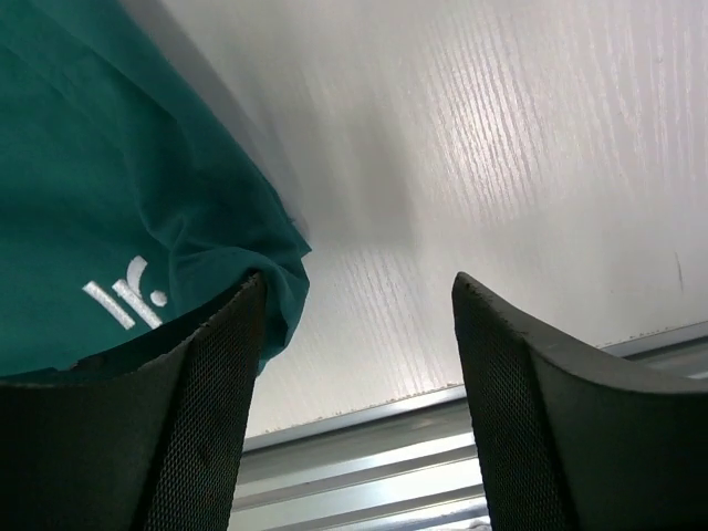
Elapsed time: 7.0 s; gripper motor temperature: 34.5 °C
(1) quick check: the surface at 488,498 or the surface at 351,168 closer to cam?
Solution: the surface at 488,498
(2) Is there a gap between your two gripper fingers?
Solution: Yes, they are apart.
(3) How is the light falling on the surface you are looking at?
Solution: The light is uneven, with a soft glare on the pale surface toward the upper right and darker shadows elsewhere.
(4) From this vantage point, how far off is the small white logo near 124,297?
Solution: 19.6 centimeters
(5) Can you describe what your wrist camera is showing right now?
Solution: I'm looking down at a pale surface with a faint wood-grain texture and a metallic edge running along the bottom. A piece of dark green fabric with a small white mark on it lies at the left. My two dark, textured gripper fingers are open at the bottom of the view, with the left one overlapping the fabric.
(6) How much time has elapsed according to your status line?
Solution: The elapsed time is 7.0 s.
